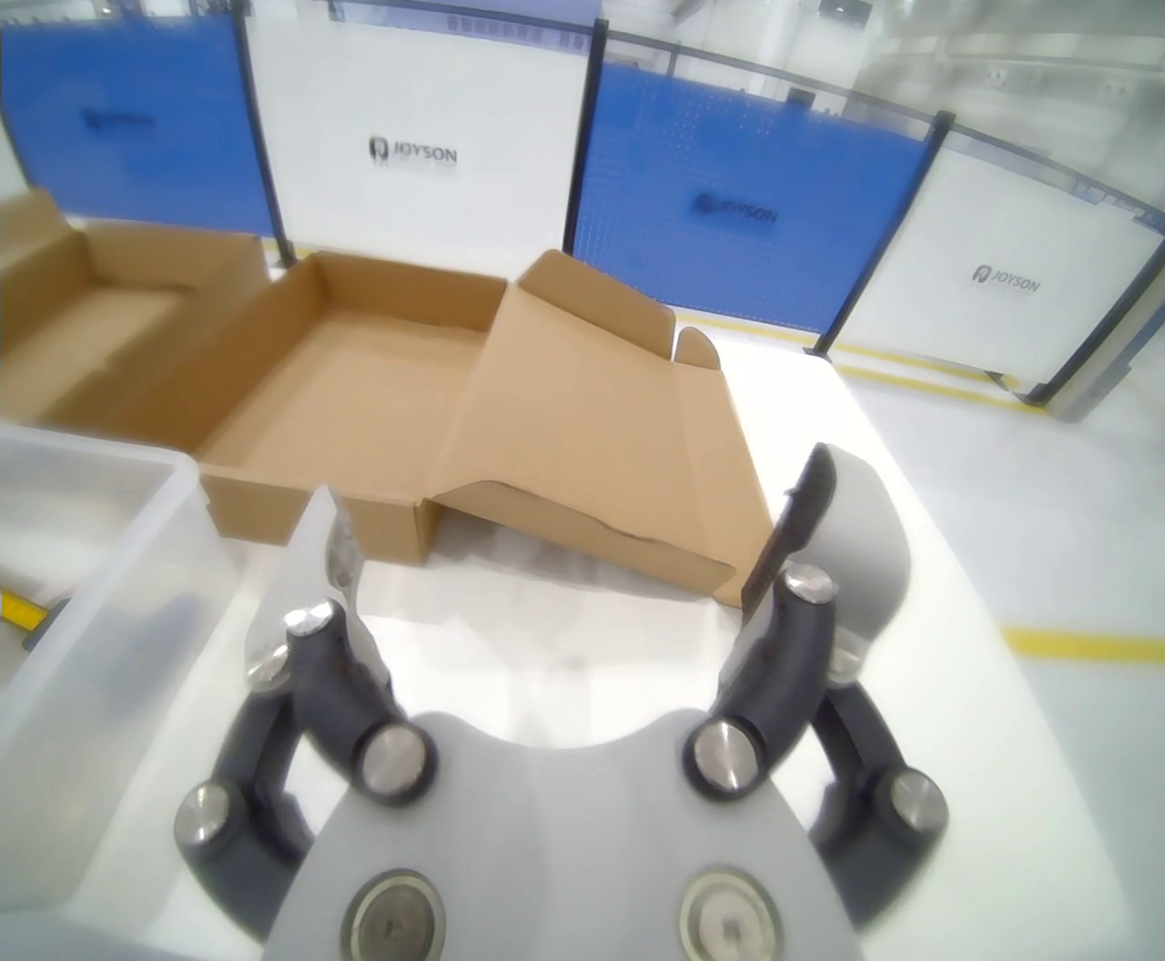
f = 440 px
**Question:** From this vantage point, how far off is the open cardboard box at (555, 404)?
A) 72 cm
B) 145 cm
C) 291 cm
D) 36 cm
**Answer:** D) 36 cm

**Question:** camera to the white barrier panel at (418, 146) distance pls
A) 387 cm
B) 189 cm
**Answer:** B) 189 cm

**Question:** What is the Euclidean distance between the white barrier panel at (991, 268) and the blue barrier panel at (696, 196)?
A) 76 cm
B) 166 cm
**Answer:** B) 166 cm

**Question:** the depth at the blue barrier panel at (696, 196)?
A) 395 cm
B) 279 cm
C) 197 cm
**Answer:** C) 197 cm

